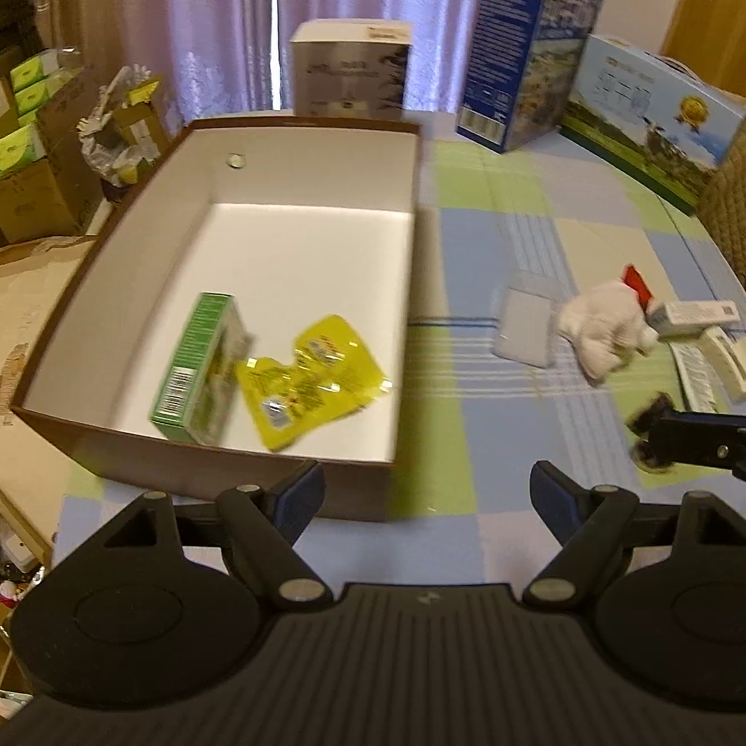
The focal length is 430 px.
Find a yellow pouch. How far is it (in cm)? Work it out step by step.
Location: (311, 382)
Edge pixels: (249, 412), (368, 349)
Size in the image = √((368 - 249)² + (412 - 349)²) = 135 px
True size ≈ 10.4 cm
Depth = focal length × true size / size in the image = 430 × 10.4 / 135 = 33.1 cm
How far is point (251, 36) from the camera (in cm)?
101.0
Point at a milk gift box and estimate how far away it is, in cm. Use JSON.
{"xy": [658, 127], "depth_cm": 50.6}
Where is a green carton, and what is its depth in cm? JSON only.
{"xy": [202, 368], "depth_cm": 26.5}
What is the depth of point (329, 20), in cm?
37.8
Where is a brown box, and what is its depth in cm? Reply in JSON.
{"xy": [302, 122], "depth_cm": 36.0}
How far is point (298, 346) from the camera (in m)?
0.329
